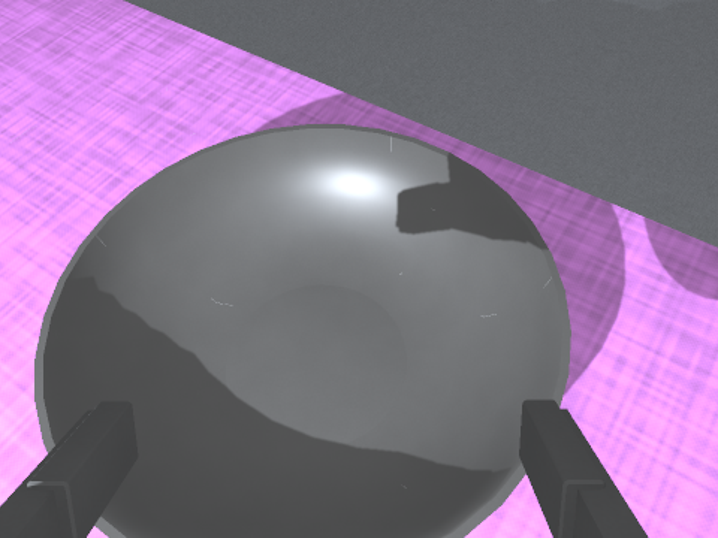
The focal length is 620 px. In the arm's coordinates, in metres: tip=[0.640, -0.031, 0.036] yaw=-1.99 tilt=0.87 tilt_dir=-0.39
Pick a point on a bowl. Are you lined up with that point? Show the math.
Bowl: pixel (308, 339)
Going straight down, the gripper lands at: (353, 526)
Offset right in the image ≈ -0.022 m
Offset up in the image ≈ 0.080 m
Image right, in the arm's axes = (cos(yaw), sin(yaw)) = (cos(-1.99), sin(-1.99)) = (-0.407, -0.913)
Image up, in the arm's axes = (-sin(yaw), cos(yaw)) = (0.913, -0.407)
Move = offset right · image right + offset up · image up = -0.022 · (-0.407, -0.913) + 0.080 · (0.913, -0.407) = (0.082, -0.012) m
Target = tip + move = (0.640, -0.031) + (0.082, -0.012) = (0.722, -0.043) m
Length of the move = √(0.082² + (-0.012)²) = 0.083 m
Lined up (within 0.02 m)? 0.083 ≥ 0.02, so no
